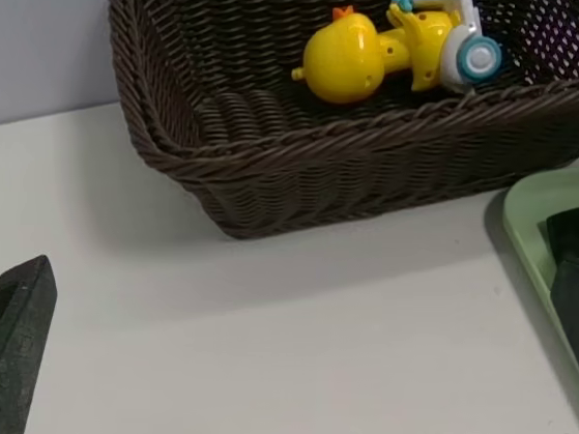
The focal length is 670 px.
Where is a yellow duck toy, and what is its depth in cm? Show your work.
Position in the image: (353, 54)
Edges: (303, 58), (442, 48)
Size in pixels = sqrt((442 - 303)^2 + (58 - 48)^2) = 139 px
Physical size ≈ 8.9 cm
Depth = focal length * physical size / size in pixels = 670 * 8.9 / 139 = 42.9 cm
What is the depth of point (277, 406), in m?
0.347
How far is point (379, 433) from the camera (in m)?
0.332
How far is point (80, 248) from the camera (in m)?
0.426
